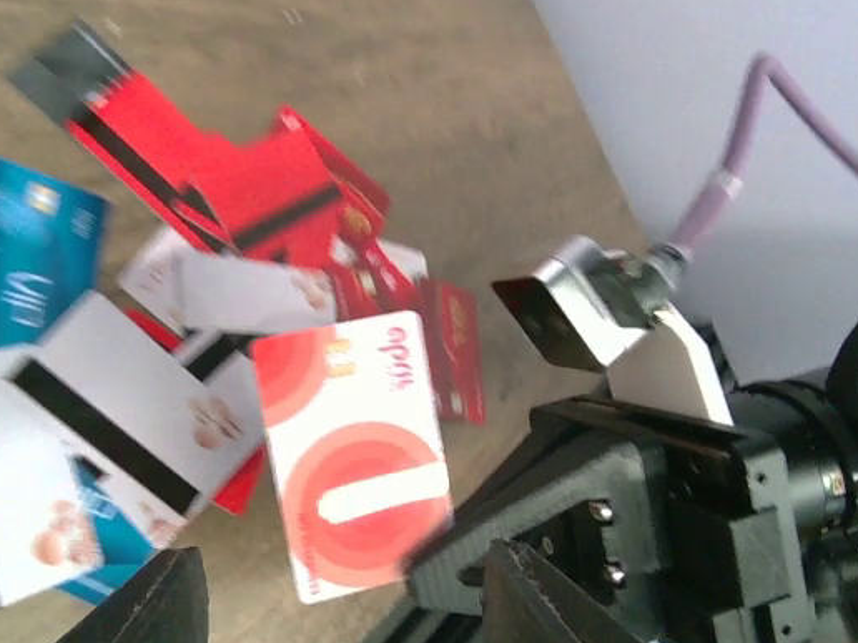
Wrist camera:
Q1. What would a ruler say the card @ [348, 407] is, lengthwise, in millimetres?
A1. Maybe 85 mm.

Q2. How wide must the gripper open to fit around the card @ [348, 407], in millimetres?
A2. Approximately 56 mm.

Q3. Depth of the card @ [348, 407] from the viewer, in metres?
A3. 0.203 m, roughly.

